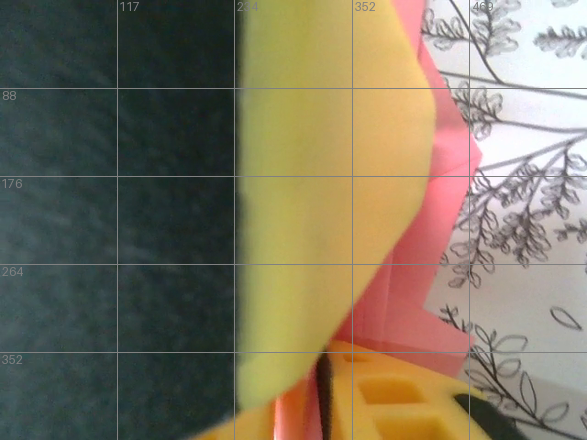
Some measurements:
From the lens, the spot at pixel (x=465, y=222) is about 0.081 m away.
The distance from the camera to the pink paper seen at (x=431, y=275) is 0.084 m.
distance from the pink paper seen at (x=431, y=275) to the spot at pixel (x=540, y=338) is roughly 0.024 m
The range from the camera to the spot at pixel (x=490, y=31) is 0.080 m.
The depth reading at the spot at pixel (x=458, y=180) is 0.082 m.
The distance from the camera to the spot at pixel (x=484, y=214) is 0.079 m.
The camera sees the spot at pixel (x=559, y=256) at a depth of 0.072 m.
